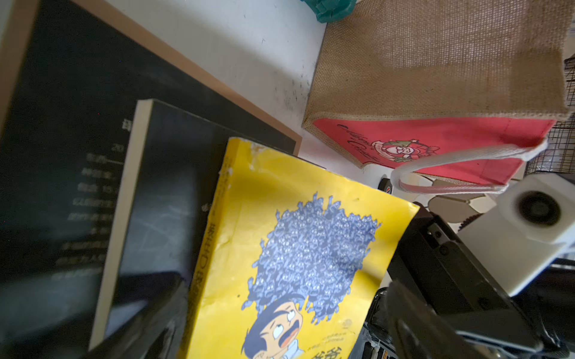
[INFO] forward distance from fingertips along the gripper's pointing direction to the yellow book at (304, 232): 25 millimeters
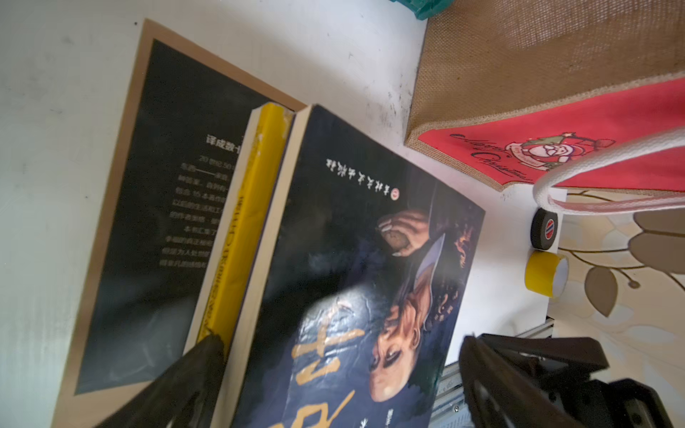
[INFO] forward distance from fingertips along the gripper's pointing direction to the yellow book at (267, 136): 39 millimeters
